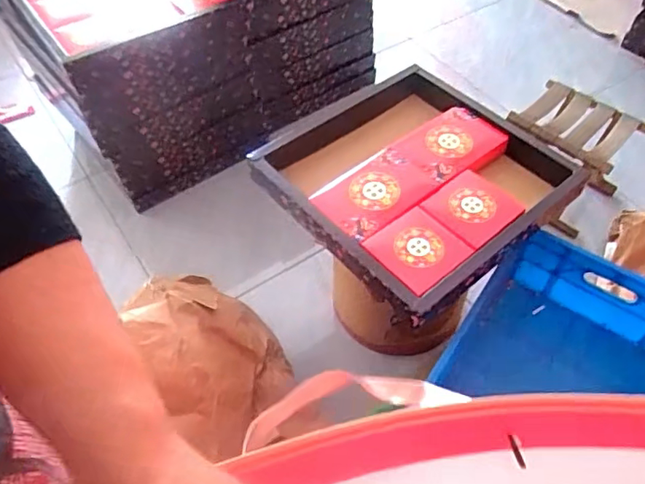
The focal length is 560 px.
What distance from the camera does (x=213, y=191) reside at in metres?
1.574

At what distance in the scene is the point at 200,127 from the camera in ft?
5.001

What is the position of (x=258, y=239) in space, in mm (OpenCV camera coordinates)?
(-172, -7, 1517)

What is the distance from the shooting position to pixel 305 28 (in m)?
1.626

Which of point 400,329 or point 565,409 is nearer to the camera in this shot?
point 565,409

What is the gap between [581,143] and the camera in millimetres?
1384

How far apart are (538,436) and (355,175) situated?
698 millimetres

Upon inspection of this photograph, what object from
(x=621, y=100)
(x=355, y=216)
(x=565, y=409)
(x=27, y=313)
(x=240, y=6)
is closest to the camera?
(x=27, y=313)

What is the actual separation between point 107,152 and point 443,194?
2.882 feet

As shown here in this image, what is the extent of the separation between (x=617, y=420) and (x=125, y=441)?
0.285m

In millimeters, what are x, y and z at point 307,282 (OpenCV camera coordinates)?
(-36, 101, 1401)

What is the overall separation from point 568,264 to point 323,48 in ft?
3.524

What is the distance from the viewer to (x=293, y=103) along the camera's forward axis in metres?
1.736

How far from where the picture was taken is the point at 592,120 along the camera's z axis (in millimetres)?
1428

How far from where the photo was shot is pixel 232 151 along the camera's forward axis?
165.0cm

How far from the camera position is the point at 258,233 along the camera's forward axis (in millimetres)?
1522

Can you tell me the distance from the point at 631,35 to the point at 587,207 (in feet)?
2.581

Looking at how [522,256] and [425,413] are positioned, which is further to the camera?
[522,256]

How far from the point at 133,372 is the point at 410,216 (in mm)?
725

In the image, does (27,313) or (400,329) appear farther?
(400,329)

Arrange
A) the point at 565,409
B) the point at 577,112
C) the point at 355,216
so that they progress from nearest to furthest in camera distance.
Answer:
the point at 565,409
the point at 355,216
the point at 577,112

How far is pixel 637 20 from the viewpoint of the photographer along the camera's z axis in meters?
1.984

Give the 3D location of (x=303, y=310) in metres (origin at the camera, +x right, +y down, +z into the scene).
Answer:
(-0.046, 0.168, 1.374)
